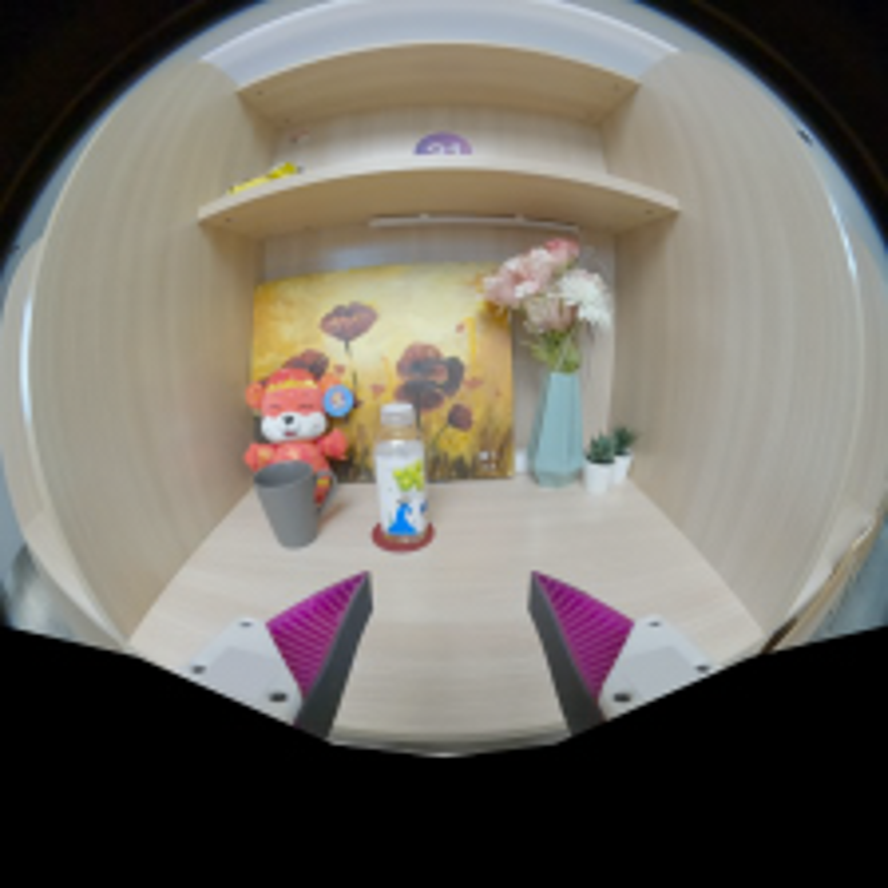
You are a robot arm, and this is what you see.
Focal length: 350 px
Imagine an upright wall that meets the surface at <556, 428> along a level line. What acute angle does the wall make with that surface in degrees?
8°
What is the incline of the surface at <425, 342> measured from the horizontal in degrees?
78°
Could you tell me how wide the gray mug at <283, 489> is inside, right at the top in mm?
81 millimetres
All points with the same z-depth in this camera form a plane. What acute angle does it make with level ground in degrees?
70°
